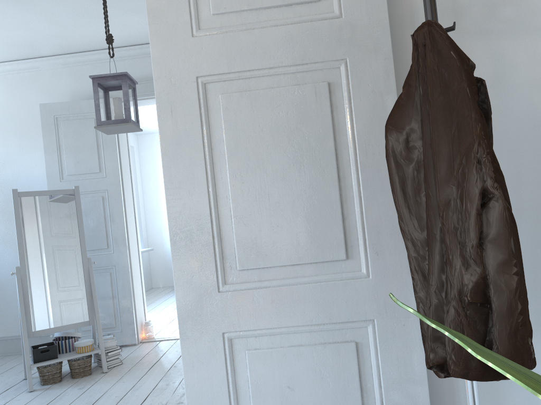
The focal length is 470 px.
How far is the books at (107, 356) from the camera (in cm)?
384.4
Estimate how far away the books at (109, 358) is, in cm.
383.9
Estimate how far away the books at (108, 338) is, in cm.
383.9
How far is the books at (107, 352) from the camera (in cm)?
383.6
